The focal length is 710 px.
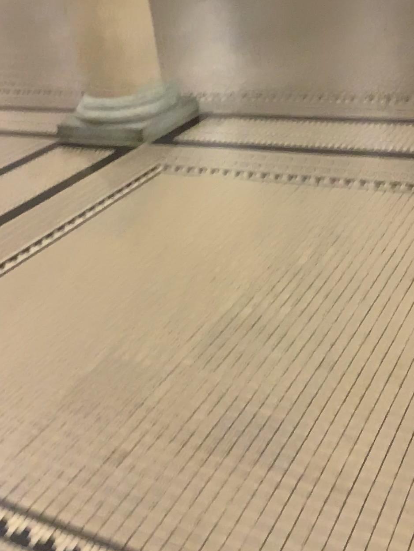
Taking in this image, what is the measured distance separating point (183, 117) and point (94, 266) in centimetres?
189

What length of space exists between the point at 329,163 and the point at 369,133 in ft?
2.04

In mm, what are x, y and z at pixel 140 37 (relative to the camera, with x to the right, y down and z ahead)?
(-447, -1601, 4682)

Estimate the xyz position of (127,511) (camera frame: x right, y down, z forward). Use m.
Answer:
(-0.20, 0.59, 1.84)

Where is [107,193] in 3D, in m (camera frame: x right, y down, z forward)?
(-0.55, -0.45, 3.89)

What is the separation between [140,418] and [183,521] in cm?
43

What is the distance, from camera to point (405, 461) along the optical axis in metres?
1.85

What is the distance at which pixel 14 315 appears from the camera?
2.83 m

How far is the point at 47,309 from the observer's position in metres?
2.84

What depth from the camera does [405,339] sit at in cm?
233

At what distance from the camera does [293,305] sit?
2.60 metres

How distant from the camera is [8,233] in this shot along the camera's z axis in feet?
11.8

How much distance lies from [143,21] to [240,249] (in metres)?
2.33

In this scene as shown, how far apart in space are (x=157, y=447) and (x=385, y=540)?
68cm

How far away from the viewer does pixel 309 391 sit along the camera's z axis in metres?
2.16

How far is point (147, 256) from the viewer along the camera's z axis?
10.3 feet

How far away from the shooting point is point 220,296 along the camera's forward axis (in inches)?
107

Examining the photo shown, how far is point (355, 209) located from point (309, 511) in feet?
5.96
